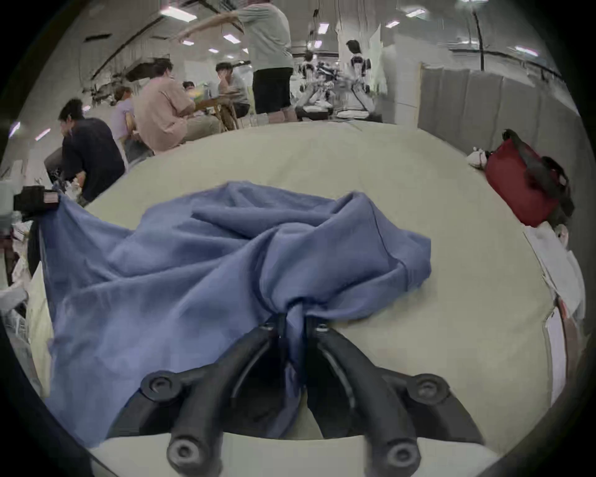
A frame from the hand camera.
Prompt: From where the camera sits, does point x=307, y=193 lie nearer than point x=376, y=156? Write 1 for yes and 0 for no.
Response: 1

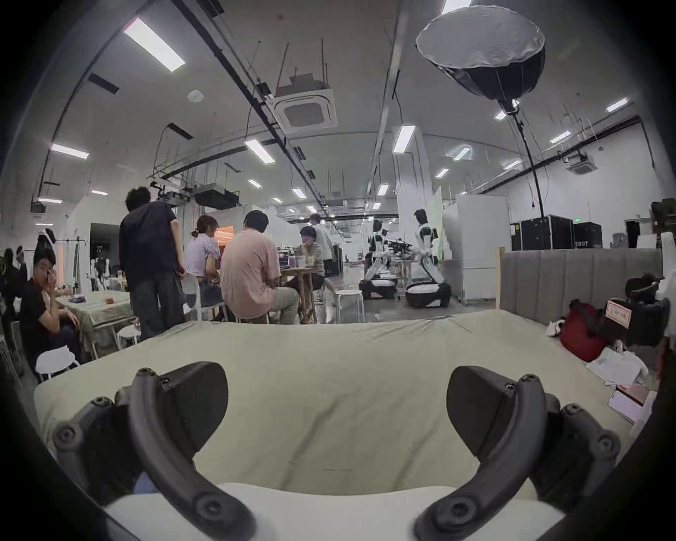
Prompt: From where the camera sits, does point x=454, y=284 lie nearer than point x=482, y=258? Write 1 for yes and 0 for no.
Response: 0

